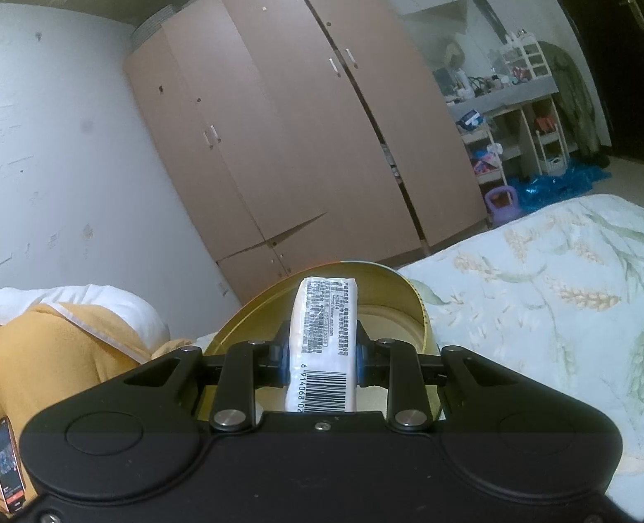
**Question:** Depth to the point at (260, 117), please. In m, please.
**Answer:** I'd say 1.510 m.

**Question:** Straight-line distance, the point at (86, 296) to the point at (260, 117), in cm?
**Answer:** Somewhere around 126.3 cm.

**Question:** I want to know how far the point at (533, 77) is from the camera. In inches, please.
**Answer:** I'd say 53.0 in.

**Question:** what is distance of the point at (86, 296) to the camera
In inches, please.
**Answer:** Somewhere near 25.5 in.

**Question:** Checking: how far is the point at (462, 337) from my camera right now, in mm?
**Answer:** The camera is 293 mm from the point at (462, 337).

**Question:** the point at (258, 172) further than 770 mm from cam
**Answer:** yes

